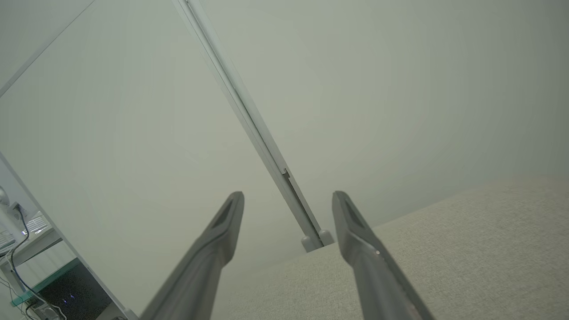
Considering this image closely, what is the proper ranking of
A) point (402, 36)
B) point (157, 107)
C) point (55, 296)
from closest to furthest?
point (402, 36), point (157, 107), point (55, 296)

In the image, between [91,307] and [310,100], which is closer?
[310,100]

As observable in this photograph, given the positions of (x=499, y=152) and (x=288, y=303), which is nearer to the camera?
(x=288, y=303)

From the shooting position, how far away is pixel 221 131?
2.342 feet

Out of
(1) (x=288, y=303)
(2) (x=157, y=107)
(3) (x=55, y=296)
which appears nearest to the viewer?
(1) (x=288, y=303)

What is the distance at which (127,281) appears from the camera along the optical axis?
3.127ft

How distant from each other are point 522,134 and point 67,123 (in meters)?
1.472

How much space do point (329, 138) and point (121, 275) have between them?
1.057 meters

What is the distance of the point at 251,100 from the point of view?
674mm

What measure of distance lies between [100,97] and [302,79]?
668 millimetres

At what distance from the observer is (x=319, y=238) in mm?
821

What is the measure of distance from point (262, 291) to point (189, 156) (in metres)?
0.520

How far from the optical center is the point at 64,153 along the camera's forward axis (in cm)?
79.0

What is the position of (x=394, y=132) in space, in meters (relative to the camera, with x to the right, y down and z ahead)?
(0.328, -0.134, 0.656)

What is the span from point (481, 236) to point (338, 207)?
0.325m

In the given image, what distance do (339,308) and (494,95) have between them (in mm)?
712

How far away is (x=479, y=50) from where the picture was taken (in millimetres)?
562

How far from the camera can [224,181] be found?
0.766m

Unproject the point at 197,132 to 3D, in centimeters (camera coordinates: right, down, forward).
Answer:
(-28.7, -14.7, 72.2)

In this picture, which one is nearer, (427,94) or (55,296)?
(427,94)

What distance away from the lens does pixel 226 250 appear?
3.25 inches

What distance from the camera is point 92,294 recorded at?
175.0cm

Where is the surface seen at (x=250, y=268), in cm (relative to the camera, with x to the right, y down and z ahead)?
(-13.8, 35.9, 86.8)
